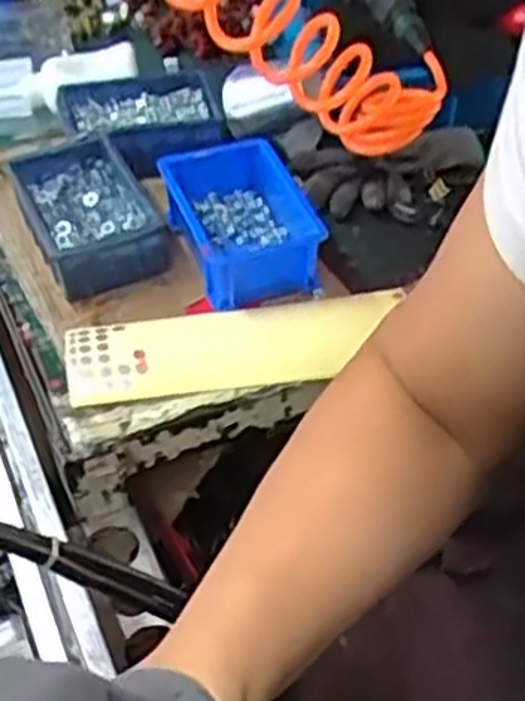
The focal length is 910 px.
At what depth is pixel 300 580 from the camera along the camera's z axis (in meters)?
0.34

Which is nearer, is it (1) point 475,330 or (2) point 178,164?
(1) point 475,330

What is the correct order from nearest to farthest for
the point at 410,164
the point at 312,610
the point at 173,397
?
1. the point at 312,610
2. the point at 173,397
3. the point at 410,164

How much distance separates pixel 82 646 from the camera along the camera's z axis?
21.77 inches

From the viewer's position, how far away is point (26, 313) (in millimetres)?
740

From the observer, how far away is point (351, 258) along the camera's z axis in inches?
31.39

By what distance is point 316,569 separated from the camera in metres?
0.34

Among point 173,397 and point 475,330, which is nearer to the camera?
point 475,330

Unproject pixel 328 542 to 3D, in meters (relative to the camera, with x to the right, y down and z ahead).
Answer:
(0.026, 0.075, 0.351)

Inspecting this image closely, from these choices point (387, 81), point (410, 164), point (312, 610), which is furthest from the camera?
point (410, 164)

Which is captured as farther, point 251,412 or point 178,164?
point 178,164

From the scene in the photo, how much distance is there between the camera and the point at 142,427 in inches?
25.54

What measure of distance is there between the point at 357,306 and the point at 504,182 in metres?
0.41

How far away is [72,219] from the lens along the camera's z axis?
30.65 inches

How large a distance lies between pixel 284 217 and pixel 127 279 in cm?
14.9

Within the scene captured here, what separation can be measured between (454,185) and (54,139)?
1.268 feet

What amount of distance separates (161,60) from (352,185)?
333 mm

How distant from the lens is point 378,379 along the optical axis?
14.94 inches

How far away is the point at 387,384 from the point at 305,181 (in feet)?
1.59

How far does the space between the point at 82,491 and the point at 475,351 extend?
37.5cm

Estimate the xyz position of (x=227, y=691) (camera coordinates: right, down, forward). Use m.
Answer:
(-0.012, 0.115, 0.295)

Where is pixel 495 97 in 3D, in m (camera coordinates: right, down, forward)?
(0.212, -0.226, 0.863)

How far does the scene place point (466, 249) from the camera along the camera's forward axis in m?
0.36
